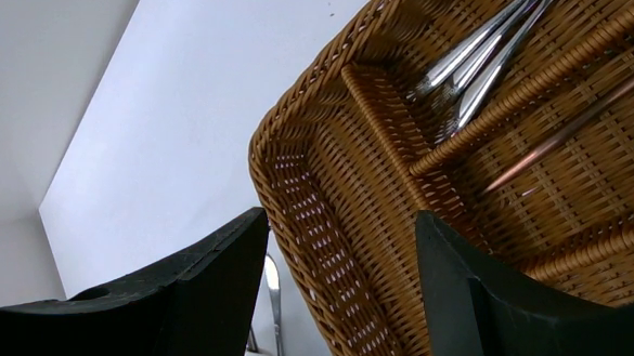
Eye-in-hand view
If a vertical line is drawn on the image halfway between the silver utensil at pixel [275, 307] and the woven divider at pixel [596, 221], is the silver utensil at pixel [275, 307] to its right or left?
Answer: Left.
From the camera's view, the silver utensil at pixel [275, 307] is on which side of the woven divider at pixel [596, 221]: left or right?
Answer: Left.
